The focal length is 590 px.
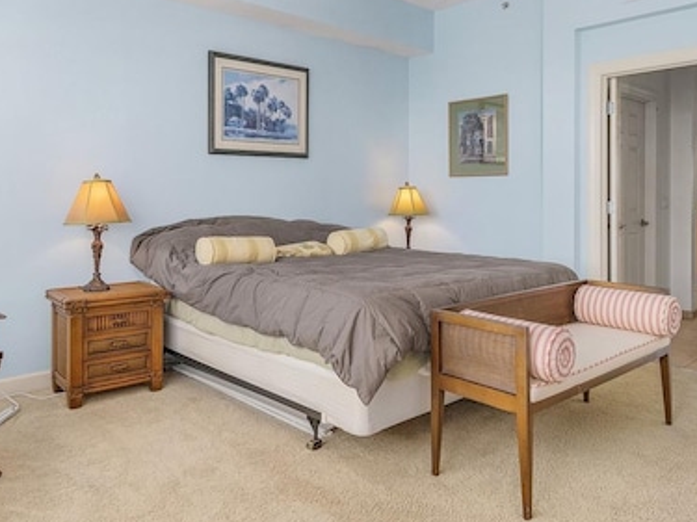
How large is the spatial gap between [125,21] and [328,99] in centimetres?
186

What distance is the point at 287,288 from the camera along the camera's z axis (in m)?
2.85

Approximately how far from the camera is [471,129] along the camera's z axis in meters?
5.32

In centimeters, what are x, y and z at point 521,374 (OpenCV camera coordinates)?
(61, 40, 217)

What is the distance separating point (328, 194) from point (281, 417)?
2.55 metres

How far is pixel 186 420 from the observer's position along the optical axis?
10.1 feet

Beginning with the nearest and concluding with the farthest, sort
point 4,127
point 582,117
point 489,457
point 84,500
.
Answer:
point 84,500
point 489,457
point 4,127
point 582,117

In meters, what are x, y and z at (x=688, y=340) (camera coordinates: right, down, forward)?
(2.73, 0.63, 4.96)

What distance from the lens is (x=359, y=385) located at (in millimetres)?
2385

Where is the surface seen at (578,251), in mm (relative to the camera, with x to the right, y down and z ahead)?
(1749, -83, 4597)

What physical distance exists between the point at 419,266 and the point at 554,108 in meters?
1.98

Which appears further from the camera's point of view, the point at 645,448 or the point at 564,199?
the point at 564,199

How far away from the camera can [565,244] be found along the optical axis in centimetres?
462

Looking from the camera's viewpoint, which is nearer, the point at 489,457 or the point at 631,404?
the point at 489,457

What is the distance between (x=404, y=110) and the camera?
5.75 metres

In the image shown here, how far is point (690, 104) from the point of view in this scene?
19.0 feet

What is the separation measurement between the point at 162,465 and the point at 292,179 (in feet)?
9.15

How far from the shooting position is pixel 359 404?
2502 millimetres

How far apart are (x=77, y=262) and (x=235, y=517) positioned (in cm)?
218

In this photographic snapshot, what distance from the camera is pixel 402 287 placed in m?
2.76

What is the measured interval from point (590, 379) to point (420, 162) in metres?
3.55

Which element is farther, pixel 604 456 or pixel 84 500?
pixel 604 456

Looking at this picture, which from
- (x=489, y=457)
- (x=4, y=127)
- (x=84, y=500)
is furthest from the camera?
(x=4, y=127)
